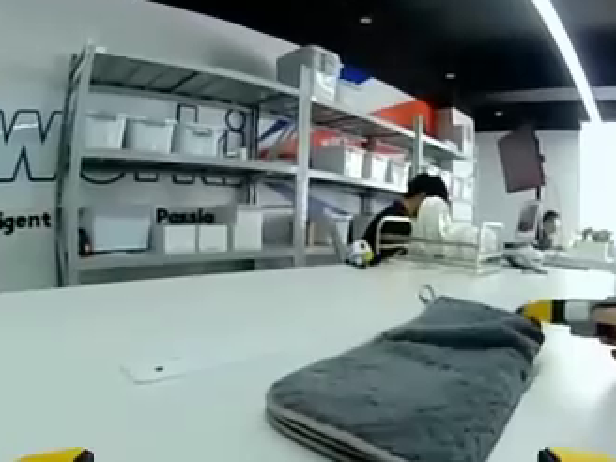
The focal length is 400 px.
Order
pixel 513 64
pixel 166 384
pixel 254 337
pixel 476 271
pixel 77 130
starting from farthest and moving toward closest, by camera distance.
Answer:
pixel 513 64
pixel 77 130
pixel 476 271
pixel 254 337
pixel 166 384

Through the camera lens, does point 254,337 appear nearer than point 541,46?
Yes

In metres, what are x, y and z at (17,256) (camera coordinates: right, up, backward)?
(-1.783, -0.094, -1.973)

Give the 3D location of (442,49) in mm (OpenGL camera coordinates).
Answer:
(1400, 1966, -3765)

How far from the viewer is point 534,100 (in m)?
4.864

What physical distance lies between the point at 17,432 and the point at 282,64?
10.589 ft

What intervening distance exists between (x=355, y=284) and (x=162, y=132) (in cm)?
176.0

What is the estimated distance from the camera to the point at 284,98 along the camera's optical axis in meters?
2.912

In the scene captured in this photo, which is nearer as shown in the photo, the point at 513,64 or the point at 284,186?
the point at 284,186

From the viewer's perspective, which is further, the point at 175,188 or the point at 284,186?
the point at 284,186

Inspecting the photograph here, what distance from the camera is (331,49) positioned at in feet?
12.275

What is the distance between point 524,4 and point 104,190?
12.066 ft

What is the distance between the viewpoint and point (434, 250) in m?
1.395

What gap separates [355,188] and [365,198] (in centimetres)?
29.8

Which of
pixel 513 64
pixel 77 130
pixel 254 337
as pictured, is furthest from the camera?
pixel 513 64

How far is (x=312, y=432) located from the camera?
9.27 inches

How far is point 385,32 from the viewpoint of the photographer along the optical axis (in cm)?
344.5

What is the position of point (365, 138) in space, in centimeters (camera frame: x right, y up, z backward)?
(60.7, 100.6, -417.6)

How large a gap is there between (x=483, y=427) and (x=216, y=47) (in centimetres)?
328.4

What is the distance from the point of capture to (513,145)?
2179 millimetres

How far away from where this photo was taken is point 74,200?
5.591 feet

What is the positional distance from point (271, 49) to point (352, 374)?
353.8 centimetres

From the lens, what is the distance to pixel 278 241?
3.152 metres
